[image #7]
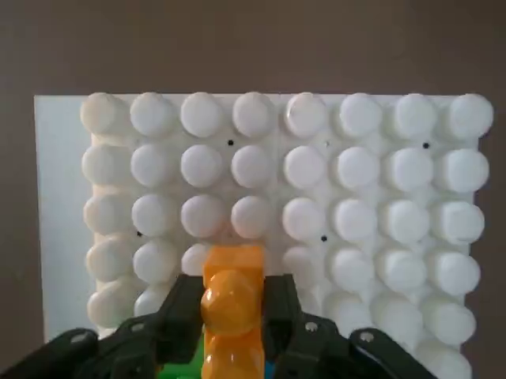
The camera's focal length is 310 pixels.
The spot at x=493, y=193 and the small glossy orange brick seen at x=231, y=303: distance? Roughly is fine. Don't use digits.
eight inches
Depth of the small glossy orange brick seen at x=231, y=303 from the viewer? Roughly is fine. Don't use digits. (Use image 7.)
five inches
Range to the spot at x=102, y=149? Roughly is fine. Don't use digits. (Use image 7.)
seven inches
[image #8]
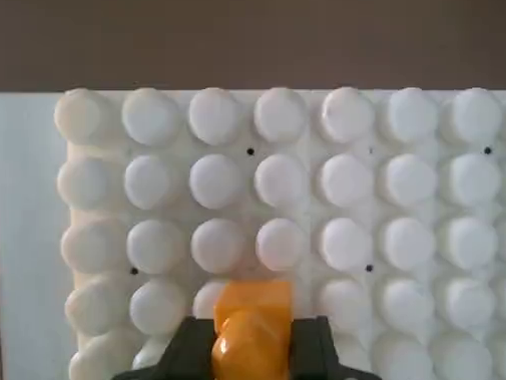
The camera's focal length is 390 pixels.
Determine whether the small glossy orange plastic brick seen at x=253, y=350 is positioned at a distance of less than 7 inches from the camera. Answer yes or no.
yes
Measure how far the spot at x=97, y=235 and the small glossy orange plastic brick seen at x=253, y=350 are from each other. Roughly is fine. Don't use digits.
four inches
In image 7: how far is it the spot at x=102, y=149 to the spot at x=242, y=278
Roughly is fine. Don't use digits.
five inches
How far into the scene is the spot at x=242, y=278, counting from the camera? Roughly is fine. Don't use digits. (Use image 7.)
five inches
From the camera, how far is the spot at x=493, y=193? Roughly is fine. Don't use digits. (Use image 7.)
eight inches
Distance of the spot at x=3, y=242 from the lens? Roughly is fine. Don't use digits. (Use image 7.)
nine inches
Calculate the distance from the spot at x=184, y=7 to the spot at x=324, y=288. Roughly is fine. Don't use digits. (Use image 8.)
seven inches
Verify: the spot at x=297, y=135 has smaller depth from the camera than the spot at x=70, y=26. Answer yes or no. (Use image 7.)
yes
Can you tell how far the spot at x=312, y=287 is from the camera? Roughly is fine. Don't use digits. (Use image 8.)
eight inches
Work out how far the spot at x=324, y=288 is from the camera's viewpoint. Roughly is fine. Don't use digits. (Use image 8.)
seven inches
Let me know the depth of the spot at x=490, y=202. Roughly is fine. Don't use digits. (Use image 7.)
eight inches
